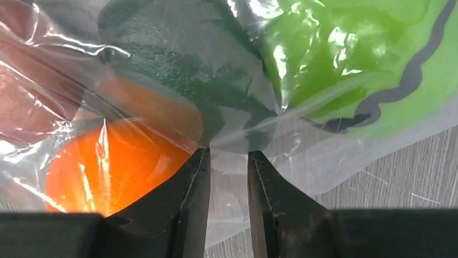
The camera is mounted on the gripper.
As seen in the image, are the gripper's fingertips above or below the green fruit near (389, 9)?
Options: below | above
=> below
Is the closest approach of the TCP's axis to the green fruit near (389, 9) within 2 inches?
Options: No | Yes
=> No
